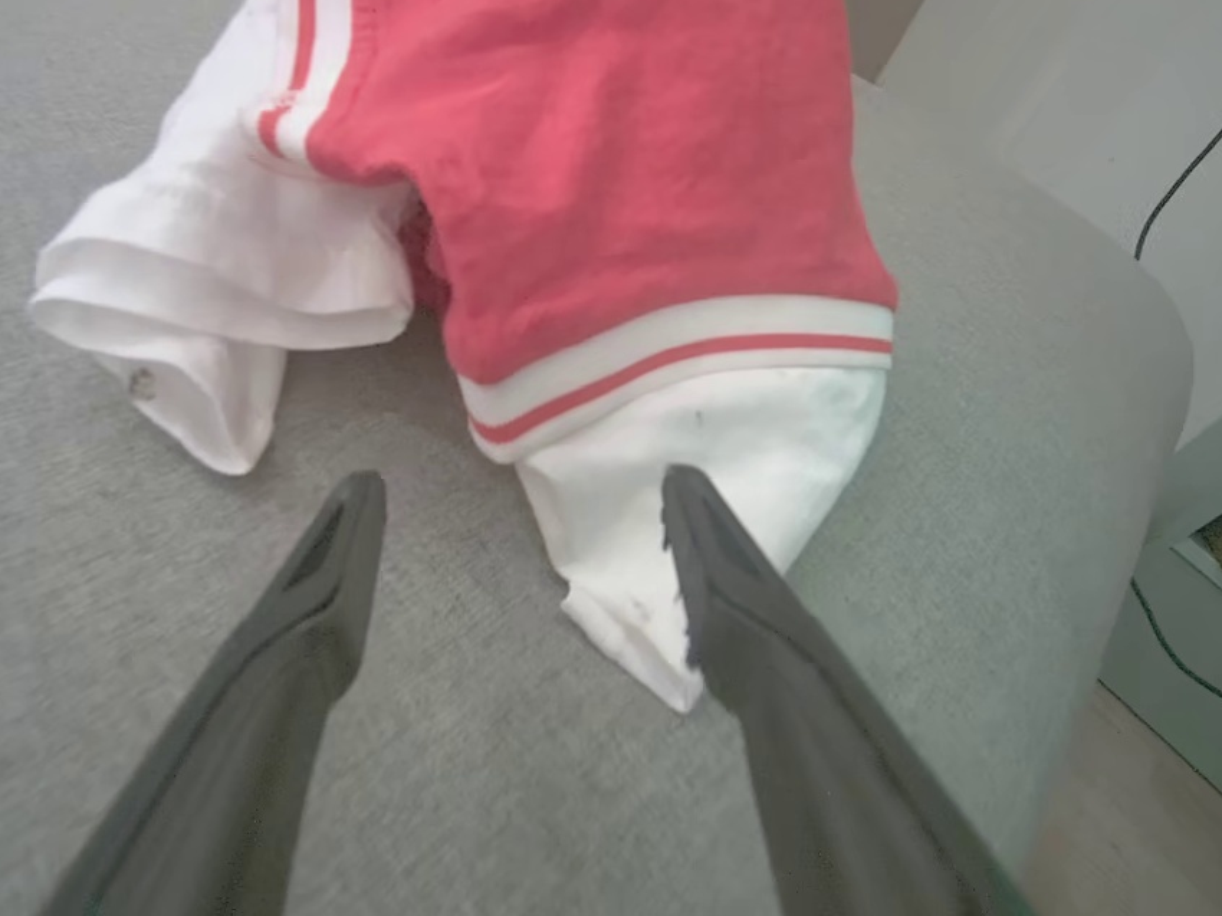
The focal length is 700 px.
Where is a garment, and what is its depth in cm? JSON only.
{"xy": [541, 51], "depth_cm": 14.1}
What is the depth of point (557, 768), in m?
0.143
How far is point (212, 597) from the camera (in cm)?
13.8
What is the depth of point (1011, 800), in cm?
18.3
